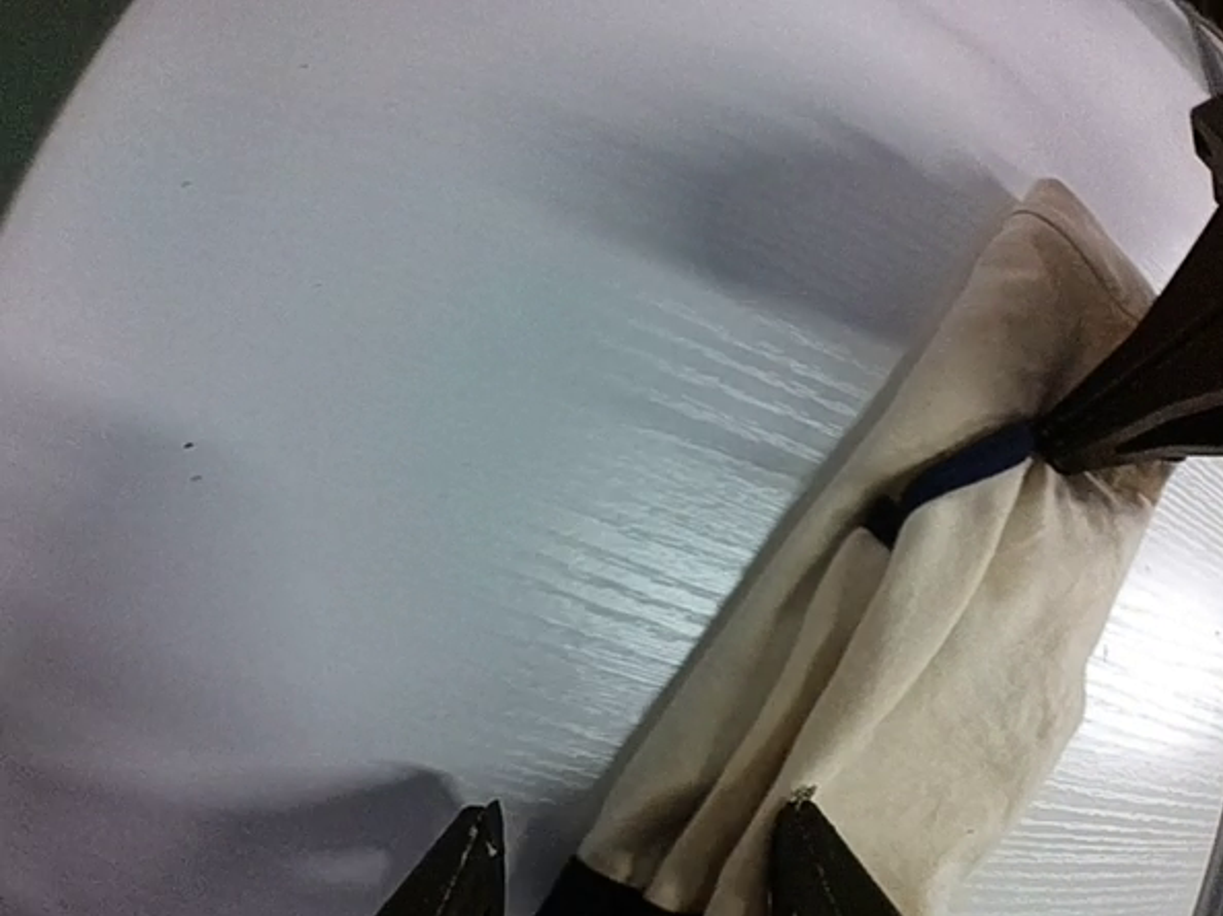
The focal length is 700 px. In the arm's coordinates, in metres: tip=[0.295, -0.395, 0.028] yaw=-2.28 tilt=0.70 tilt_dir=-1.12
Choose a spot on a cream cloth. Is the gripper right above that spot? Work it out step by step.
Cream cloth: pixel (902, 682)
Spot straight below the gripper: (607, 814)
Error right in the picture ≈ 0.050 m
Error up in the picture ≈ 0.022 m
Picture right, in the arm's axes = (cos(yaw), sin(yaw)) = (cos(-2.28), sin(-2.28)) = (-0.651, -0.759)
Picture up, in the arm's axes = (-sin(yaw), cos(yaw)) = (0.759, -0.651)
Move = error right · picture right + error up · picture up = 0.050 · (-0.651, -0.759) + 0.022 · (0.759, -0.651) = (-0.016, -0.052) m
Goal = tip + move = (0.295, -0.395) + (-0.016, -0.052) = (0.279, -0.447) m
Length of the move = √((-0.016)² + (-0.052)²) = 0.054 m
Lined up (within 0.02 m)? 0.054 ≥ 0.02, so no
